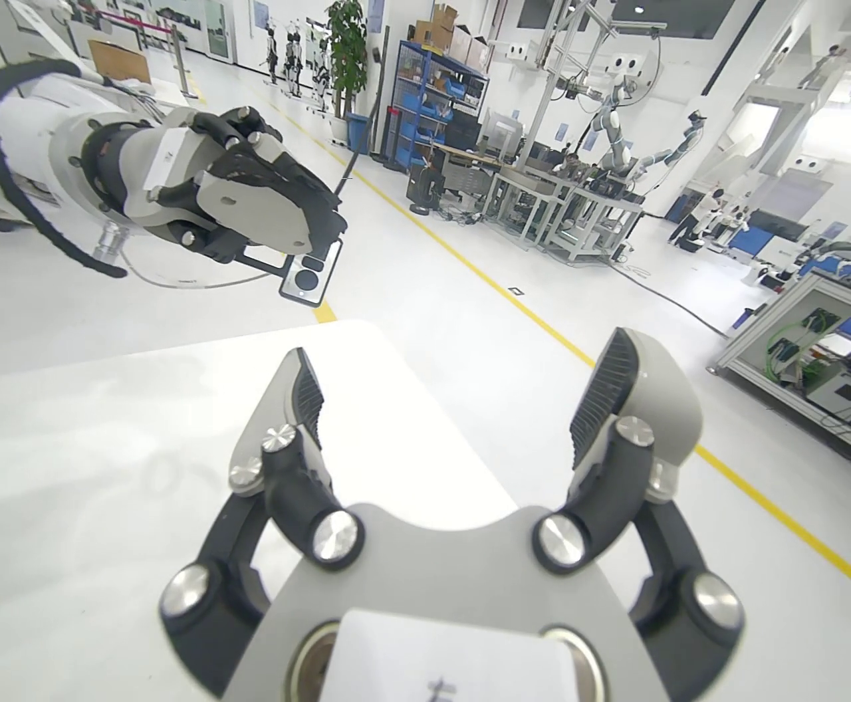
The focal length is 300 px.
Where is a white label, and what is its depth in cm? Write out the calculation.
Location: (385, 657)
Edges: (332, 655), (570, 655)
Apparent span = 570 - 332 = 238 px
Physical span ≈ 3.5 cm
Depth = focal length × physical span / apparent span = 300 × 3.5 / 238 = 4.4 cm
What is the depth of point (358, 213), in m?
3.02
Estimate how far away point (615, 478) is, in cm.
6.4
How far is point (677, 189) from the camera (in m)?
5.14
